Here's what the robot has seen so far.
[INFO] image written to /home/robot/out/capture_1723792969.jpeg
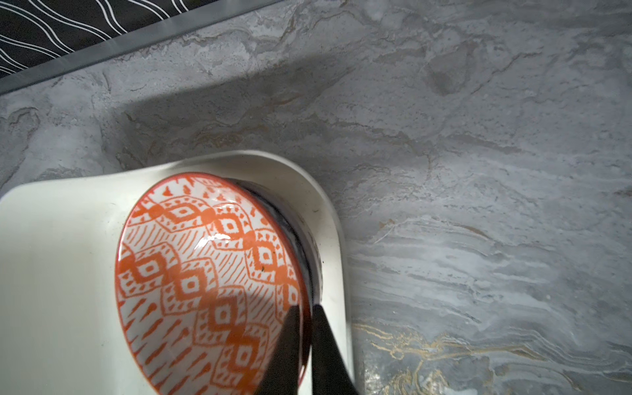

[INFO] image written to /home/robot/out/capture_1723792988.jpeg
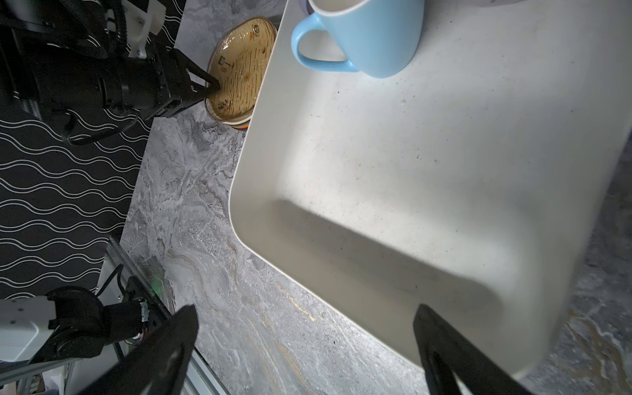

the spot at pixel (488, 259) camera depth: 0.173 m
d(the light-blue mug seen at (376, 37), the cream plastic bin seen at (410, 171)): 0.114 m
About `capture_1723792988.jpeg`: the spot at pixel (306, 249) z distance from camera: 0.253 m
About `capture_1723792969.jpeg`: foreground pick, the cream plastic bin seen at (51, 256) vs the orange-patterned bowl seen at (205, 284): The orange-patterned bowl
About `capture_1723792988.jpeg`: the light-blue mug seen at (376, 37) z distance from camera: 0.180 m
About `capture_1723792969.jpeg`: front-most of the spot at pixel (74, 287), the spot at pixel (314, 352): The spot at pixel (314, 352)
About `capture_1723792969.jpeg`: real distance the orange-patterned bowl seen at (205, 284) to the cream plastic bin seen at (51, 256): 0.147 m
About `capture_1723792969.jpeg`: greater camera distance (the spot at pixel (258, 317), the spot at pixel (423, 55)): The spot at pixel (423, 55)
